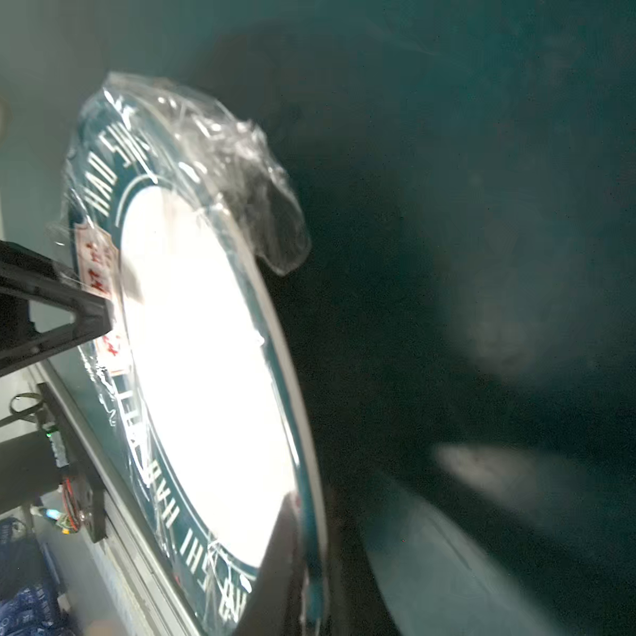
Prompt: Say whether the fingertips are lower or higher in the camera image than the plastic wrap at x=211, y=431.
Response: Lower

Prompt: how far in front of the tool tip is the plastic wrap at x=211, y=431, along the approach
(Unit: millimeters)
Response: 56 mm

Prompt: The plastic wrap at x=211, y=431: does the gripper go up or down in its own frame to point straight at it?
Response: Down

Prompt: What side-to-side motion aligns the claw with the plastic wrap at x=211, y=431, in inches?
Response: Left by 1.7 in

